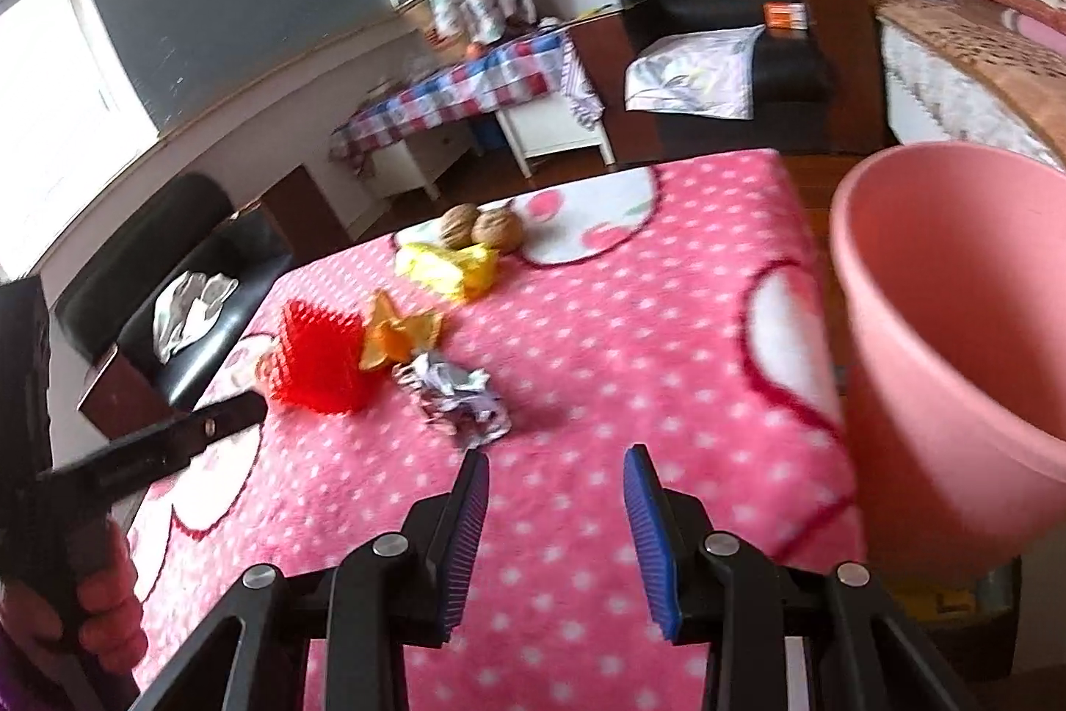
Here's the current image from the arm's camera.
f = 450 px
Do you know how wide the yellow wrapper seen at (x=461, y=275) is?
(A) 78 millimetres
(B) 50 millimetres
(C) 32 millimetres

(C)

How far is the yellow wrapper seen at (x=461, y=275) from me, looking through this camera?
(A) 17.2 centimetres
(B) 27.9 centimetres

(B)

